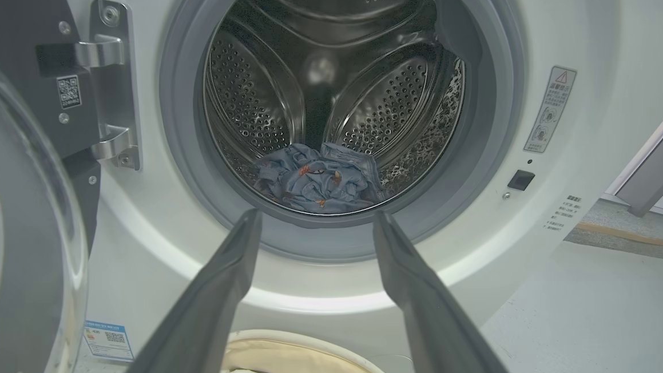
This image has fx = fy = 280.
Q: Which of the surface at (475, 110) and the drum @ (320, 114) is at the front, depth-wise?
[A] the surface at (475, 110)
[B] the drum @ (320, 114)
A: A
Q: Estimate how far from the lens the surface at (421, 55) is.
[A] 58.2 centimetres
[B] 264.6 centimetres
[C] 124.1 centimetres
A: A
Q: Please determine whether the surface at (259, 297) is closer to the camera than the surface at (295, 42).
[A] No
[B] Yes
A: B
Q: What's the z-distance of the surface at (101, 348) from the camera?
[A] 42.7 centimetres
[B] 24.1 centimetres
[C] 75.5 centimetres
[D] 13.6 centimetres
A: A
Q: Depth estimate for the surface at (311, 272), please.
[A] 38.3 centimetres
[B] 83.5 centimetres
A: A
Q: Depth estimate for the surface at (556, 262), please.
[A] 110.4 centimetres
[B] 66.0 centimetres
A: A
